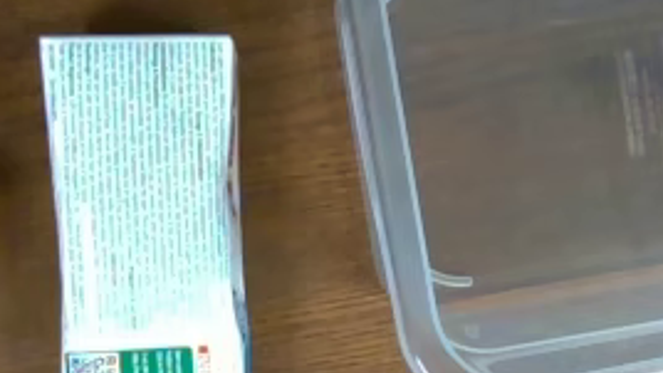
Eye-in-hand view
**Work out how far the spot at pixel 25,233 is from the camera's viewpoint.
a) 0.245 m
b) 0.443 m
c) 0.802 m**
a

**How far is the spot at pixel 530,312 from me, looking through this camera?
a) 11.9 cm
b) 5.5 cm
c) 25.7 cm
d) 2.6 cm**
c

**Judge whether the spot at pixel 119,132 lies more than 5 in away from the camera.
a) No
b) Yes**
b

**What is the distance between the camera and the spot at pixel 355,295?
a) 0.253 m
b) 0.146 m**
a

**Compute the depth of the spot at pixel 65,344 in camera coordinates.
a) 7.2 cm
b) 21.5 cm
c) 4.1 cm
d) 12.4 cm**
b

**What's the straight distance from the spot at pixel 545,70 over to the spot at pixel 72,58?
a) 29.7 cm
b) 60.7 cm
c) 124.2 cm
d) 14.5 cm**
d

